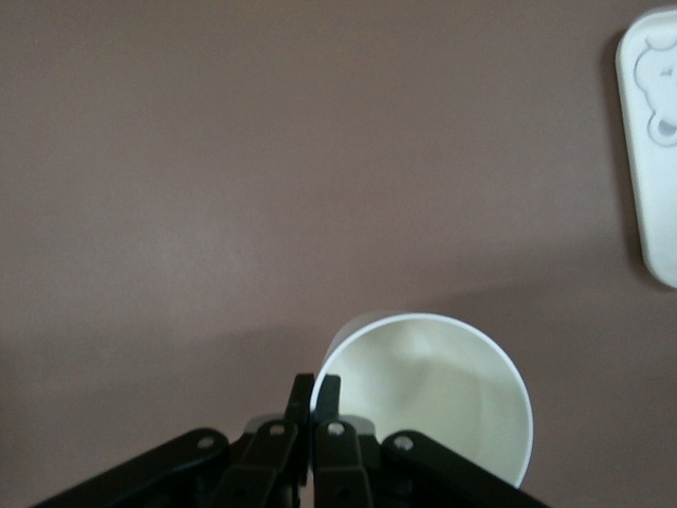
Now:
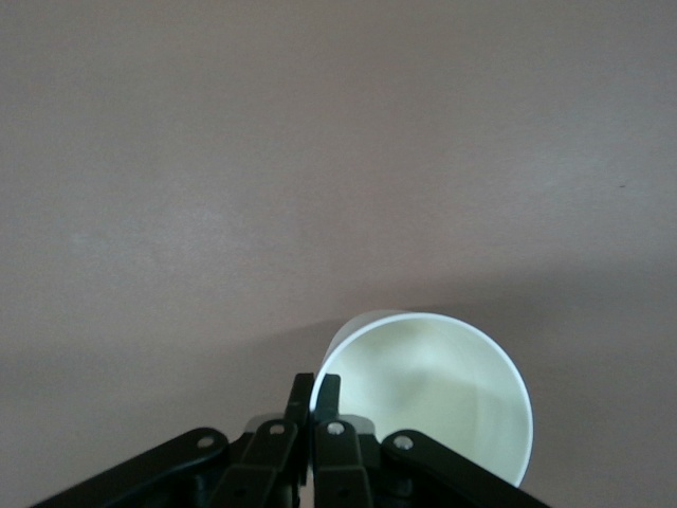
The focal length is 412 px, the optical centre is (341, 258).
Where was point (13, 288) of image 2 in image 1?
[57, 393]
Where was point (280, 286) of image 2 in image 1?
[254, 391]
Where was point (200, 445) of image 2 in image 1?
on the gripper
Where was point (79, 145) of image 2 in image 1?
[103, 287]
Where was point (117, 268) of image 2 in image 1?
[134, 378]
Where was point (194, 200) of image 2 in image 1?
[188, 328]
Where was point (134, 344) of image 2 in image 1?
[148, 434]
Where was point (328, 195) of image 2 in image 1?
[287, 323]
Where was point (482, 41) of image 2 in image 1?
[401, 205]
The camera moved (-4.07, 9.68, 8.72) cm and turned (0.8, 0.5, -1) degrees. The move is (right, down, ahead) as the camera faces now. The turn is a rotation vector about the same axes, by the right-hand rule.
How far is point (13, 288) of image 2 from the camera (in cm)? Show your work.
Match in image 1: (57, 393)
Lens distortion: small
Without the rotation = (57, 393) rotated by (-0.8, -0.5, 1) degrees = (48, 395)
Parallax in y = 395 - 288 = 107 px
Pixels from centre = 395 - 258 = 137 px
Depth = (focal length · move down - pixels from centre · move ahead) / parallax = (412 · 9.68 - 137 · 8.72) / 107 = (3988.16 - 1194.64) / 107 = 2793.52 / 107 = 26.1 cm
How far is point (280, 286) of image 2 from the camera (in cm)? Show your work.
Match in image 1: (254, 391)
Lens distortion: small
Without the rotation = (254, 391) rotated by (-0.8, -0.5, 1) degrees = (247, 396)
Parallax in y = 396 - 286 = 110 px
Pixels from centre = 396 - 258 = 138 px
Depth = (focal length · move down - pixels from centre · move ahead) / parallax = (412 · 9.68 - 138 · 8.72) / 110 = (3988.16 - 1203.36) / 110 = 2784.8 / 110 = 25.3 cm
